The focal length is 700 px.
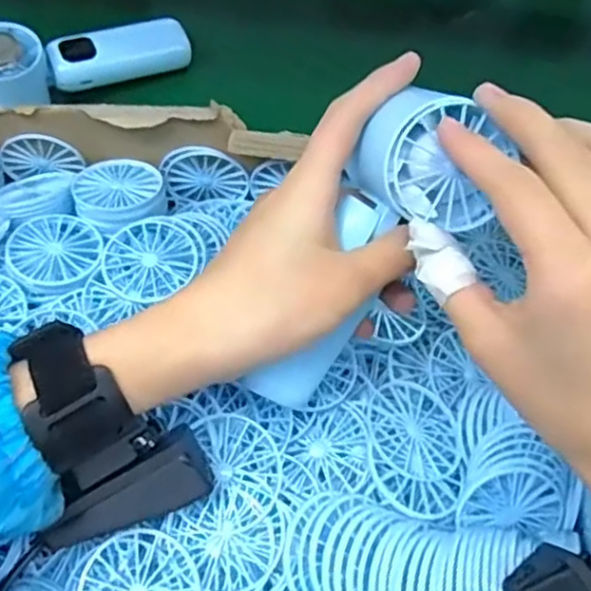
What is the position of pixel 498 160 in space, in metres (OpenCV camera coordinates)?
(0.073, -0.049, 0.252)

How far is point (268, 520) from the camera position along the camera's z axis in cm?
31.8

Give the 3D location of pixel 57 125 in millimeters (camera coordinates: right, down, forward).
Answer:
(-135, -96, 382)

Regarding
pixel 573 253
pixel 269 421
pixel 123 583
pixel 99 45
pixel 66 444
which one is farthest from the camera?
pixel 99 45

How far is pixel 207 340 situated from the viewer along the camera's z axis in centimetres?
26.4

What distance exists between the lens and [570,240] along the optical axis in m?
0.231

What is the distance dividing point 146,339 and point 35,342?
4.2cm

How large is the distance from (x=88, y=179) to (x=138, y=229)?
0.157ft

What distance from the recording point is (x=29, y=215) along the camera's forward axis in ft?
1.235

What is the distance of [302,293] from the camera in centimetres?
27.3

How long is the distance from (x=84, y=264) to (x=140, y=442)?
0.422ft

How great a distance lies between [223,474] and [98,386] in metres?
0.091

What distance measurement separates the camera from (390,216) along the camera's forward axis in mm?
301

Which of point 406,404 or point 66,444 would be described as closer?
point 66,444

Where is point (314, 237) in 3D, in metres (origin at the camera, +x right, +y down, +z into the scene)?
(0.007, -0.024, 0.278)

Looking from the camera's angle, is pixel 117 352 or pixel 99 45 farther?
pixel 99 45

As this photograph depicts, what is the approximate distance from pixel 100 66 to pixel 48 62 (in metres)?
0.034

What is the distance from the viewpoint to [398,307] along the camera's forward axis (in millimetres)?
320

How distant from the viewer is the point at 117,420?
26.2 cm

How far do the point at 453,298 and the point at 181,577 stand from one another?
164 mm

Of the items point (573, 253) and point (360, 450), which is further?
point (360, 450)

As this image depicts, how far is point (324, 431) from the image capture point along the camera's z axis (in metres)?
0.351

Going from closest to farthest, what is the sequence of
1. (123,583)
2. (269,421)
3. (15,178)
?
(123,583), (269,421), (15,178)
